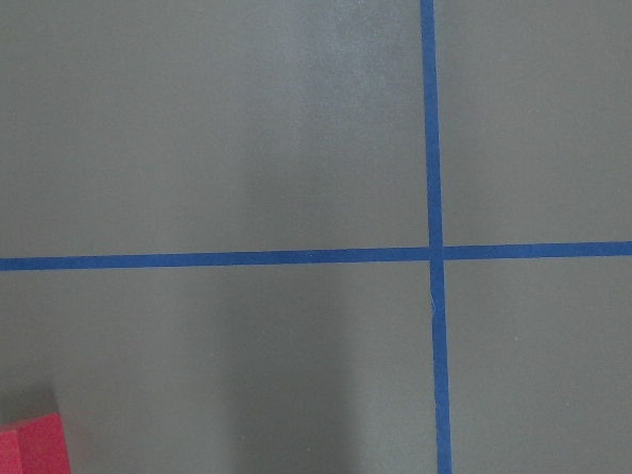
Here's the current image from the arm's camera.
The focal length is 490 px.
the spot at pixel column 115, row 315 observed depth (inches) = 15.1
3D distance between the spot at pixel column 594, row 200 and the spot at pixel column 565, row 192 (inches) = 0.8
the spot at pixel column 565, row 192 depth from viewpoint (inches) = 14.2
